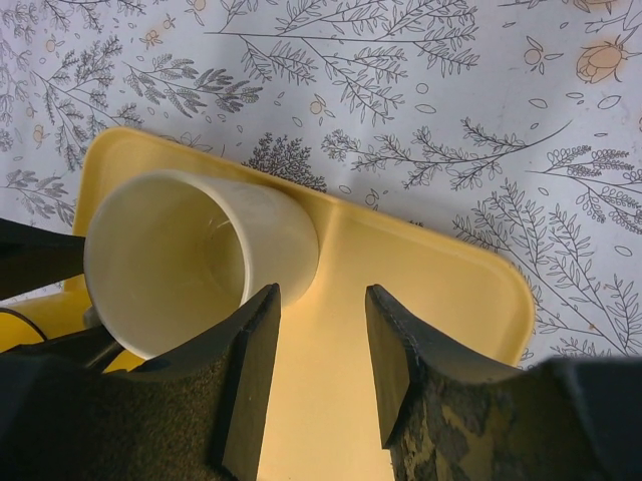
If I'm looking through this camera, how far away is the surface at (369, 380)? Tell me briefly.
The depth at the surface at (369, 380) is 9.4 inches.
If I'm looking through this camera, how far away is the surface at (447, 133)? Tell me briefly.
The depth at the surface at (447, 133) is 8.4 inches.
If I'm looking through this camera, how far away is the surface at (376, 90)? Tell me briefly.
The depth at the surface at (376, 90) is 8.7 inches.
If I'm looking through this camera, how far away is the surface at (384, 373)? Tell me briefly.
The depth at the surface at (384, 373) is 4.1 inches.
